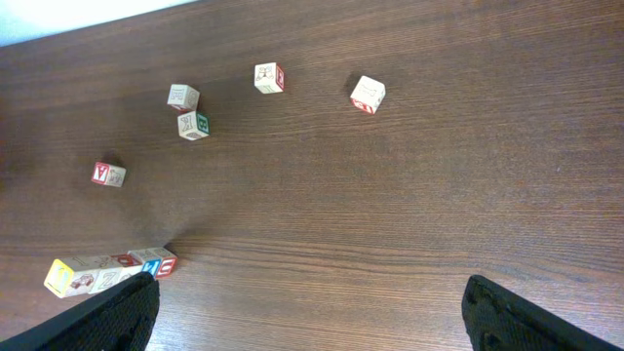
Q1. Do we move right or left to line up with the block at 369,92? Answer in JSON.
A1. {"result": "right"}

Q2. How far must you still advance to be level with the block at 369,92 in mm? Answer in JSON.
A2. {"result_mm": 314}

Q3. In the tool frame, what's the up-or-down component of the offset to the block at 369,92 from the tool axis in mm? Answer in JSON. Count up as positive.
A3. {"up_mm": 4}

